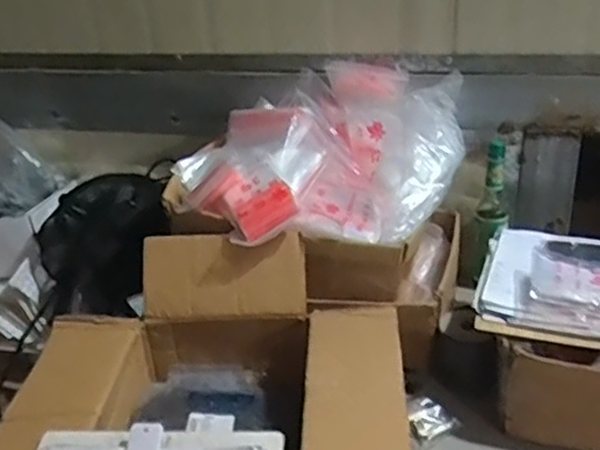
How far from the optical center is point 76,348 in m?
0.749

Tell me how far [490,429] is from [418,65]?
0.513m

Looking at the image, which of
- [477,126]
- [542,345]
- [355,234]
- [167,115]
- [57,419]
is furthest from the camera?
[167,115]

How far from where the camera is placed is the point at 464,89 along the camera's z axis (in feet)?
3.117

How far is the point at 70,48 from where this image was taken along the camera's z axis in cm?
111.3

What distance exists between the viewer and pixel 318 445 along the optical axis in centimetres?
60.4

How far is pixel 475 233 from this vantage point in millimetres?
1002

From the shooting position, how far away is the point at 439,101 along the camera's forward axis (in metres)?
0.936

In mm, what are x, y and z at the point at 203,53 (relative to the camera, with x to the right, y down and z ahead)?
(-149, -266, 1044)

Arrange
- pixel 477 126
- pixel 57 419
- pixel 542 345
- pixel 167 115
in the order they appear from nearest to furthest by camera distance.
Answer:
pixel 57 419, pixel 542 345, pixel 477 126, pixel 167 115

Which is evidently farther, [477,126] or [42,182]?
[42,182]

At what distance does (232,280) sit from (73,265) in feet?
1.024

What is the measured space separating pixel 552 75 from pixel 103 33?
0.689 m

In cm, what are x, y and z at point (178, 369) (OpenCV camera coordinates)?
(-15.2, 18.0, 83.3)

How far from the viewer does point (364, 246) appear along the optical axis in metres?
0.809

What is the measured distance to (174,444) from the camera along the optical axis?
597 millimetres

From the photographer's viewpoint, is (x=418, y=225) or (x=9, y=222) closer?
(x=418, y=225)

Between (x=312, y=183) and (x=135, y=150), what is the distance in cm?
43.4

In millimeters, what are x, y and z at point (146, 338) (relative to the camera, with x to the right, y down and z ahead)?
(-183, 135, 797)

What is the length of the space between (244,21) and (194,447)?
659 millimetres

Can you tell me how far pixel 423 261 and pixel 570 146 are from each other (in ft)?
0.890

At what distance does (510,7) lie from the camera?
43.96 inches

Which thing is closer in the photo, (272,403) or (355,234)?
(272,403)
